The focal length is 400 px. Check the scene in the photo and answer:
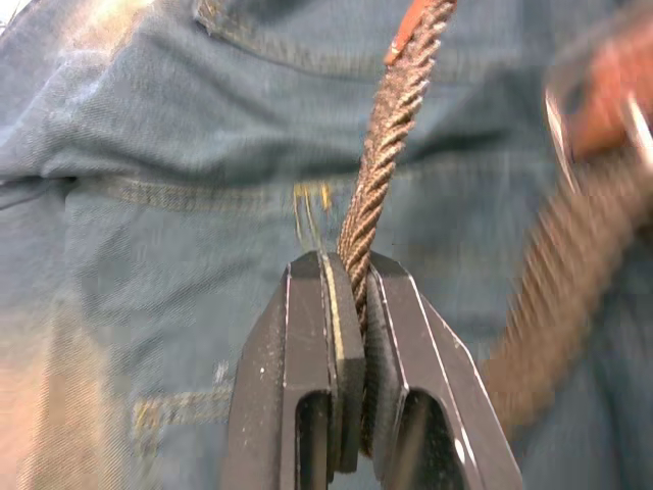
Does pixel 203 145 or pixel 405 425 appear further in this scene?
pixel 203 145

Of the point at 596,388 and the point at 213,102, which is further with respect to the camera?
the point at 213,102

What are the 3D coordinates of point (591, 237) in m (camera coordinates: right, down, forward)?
(0.078, -0.001, 0.115)

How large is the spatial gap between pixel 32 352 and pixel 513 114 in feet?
0.815

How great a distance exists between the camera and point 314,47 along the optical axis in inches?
7.71

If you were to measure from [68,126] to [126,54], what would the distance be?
4.3 centimetres

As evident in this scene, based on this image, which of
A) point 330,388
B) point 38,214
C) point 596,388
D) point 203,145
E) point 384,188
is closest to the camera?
point 330,388

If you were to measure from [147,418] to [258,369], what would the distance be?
135 mm

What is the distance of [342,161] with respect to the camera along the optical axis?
170 millimetres

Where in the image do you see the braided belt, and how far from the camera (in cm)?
(383, 164), 8.2 cm

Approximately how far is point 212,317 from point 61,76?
0.139 meters

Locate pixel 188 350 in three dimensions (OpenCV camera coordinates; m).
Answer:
(-0.058, 0.047, 0.171)

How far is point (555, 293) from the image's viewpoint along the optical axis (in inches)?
4.58

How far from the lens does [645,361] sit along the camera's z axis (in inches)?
4.76

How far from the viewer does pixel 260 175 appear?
0.180 meters

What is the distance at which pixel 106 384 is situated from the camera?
18.0 cm

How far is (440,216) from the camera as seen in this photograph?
15.3 cm

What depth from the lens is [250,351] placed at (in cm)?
6.5
